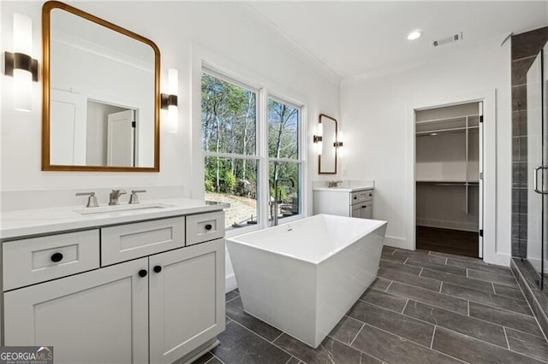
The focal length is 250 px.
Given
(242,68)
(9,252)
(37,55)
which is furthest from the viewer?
(242,68)

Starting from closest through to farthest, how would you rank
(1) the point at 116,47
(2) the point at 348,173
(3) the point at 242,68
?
1. (1) the point at 116,47
2. (3) the point at 242,68
3. (2) the point at 348,173

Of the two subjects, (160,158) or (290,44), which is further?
(290,44)

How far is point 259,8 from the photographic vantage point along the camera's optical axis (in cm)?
246

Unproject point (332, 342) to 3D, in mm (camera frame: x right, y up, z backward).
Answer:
(391, -1071, -1662)

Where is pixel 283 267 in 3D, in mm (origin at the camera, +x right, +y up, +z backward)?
(64, -560, -1621)

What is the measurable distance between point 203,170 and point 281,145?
4.15ft

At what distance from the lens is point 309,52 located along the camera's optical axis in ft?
10.9

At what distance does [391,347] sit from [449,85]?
338 centimetres

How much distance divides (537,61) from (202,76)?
3.26 m

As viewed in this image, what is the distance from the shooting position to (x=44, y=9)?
1.35m

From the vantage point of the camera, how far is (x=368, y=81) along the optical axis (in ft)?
13.3

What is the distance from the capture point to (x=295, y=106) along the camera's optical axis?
3400 mm

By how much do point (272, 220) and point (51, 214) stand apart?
6.50ft

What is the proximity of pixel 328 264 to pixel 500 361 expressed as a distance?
3.78 feet

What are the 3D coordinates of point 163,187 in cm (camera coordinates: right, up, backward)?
(-82, -4, -185)

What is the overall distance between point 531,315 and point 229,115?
10.1ft

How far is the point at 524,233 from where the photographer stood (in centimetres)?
285

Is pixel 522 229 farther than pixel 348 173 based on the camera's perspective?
No

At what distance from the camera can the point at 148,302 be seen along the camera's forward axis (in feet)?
4.02

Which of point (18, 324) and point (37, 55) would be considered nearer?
point (18, 324)

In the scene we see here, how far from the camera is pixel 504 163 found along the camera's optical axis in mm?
2986

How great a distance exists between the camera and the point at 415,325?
72.7 inches
